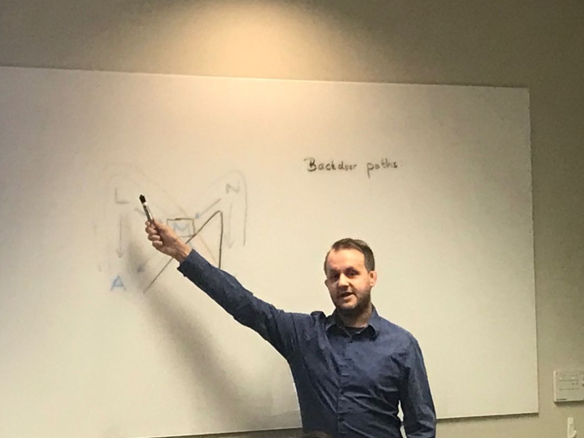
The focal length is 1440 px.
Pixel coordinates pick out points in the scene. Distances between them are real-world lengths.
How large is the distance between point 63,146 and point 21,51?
347 millimetres

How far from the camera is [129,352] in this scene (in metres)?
5.01

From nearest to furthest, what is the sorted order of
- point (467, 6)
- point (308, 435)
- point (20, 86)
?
1. point (308, 435)
2. point (20, 86)
3. point (467, 6)

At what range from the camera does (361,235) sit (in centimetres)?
546

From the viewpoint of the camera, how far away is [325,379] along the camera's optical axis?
16.5ft

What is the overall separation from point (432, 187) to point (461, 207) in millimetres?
155

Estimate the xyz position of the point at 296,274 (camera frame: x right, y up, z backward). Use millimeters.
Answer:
(17, -204, -5314)

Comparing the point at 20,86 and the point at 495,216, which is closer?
the point at 20,86

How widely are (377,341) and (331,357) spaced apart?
0.57ft

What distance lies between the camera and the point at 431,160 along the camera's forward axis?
564 centimetres

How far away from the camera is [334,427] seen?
16.4 feet

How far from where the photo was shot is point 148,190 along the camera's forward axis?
5061 mm

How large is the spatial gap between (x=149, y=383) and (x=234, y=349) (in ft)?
1.12

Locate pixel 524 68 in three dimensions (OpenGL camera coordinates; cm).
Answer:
(95, 61, -589)

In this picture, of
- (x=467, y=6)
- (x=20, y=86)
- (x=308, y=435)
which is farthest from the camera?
(x=467, y=6)

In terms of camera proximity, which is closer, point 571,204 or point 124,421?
point 124,421

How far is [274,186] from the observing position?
5.29m

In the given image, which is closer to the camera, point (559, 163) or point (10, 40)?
point (10, 40)

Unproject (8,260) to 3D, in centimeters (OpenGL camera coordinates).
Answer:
(-94, -14, -483)

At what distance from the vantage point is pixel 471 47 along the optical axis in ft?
18.9

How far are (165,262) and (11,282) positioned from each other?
551 millimetres

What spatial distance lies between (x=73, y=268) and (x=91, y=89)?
619 mm

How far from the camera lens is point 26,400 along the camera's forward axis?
483 cm
